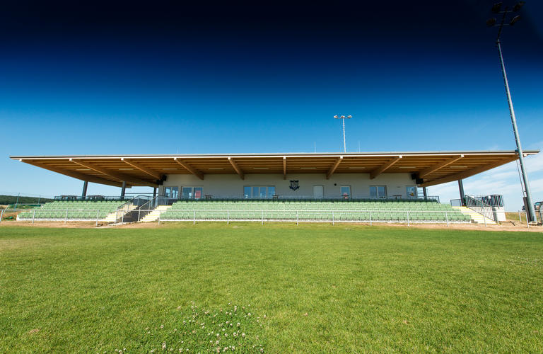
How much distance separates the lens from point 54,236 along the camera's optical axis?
945cm

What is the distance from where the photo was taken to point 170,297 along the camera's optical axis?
306 centimetres

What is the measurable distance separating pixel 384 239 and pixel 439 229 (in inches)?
303

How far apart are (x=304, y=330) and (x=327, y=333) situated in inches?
9.0

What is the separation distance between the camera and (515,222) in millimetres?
15867

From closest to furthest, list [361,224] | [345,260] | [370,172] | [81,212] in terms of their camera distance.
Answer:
[345,260]
[361,224]
[81,212]
[370,172]

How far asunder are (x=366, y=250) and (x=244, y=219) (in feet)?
38.9

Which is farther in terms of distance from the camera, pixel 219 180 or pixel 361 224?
pixel 219 180

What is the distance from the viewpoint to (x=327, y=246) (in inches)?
284

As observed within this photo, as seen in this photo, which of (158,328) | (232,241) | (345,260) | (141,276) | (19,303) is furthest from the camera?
(232,241)

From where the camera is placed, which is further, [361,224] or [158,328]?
[361,224]

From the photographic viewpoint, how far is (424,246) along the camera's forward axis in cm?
697

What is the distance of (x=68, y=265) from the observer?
4.67 m

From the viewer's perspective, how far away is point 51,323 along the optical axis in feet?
7.72

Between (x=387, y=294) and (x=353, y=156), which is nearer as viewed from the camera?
(x=387, y=294)

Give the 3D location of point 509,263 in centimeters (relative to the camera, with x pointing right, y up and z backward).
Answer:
(530, -191, -485)

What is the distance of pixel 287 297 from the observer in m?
3.08

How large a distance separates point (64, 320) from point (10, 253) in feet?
18.6

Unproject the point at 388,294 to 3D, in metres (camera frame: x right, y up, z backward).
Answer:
(1.69, -1.70, -3.14)

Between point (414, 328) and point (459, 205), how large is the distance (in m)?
27.2

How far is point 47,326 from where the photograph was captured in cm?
230

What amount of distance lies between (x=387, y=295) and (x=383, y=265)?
1.75m

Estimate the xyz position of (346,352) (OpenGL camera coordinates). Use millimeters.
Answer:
(662, -1560, -1933)
